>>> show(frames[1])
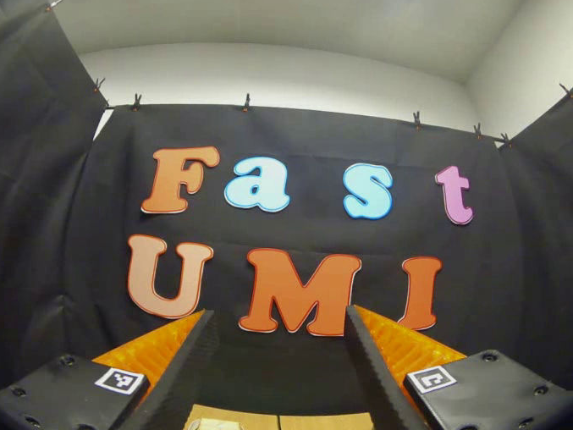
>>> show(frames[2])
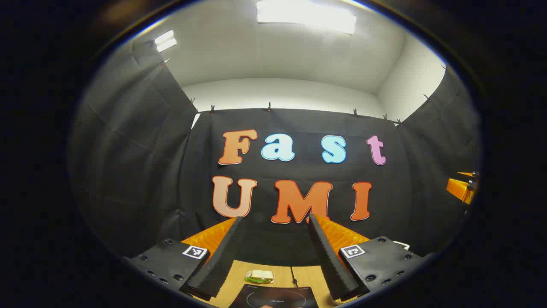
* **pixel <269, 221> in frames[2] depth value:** 0.684 m.
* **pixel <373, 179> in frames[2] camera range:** 0.677 m.
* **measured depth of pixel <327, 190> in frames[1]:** 0.861 m.
